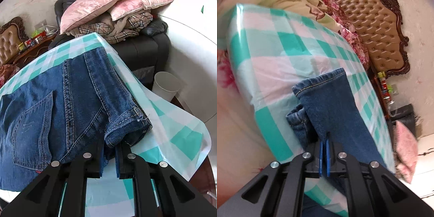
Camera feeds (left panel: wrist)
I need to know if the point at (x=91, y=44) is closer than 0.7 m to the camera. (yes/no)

Yes.

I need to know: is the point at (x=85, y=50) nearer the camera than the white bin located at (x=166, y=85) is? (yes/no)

Yes.

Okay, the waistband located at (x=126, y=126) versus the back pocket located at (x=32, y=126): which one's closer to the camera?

The waistband.

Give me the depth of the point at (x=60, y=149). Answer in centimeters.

Around 11.6 cm.

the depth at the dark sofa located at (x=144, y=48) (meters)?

Around 0.567 m.

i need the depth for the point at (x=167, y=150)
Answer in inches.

Around 4.3 in.

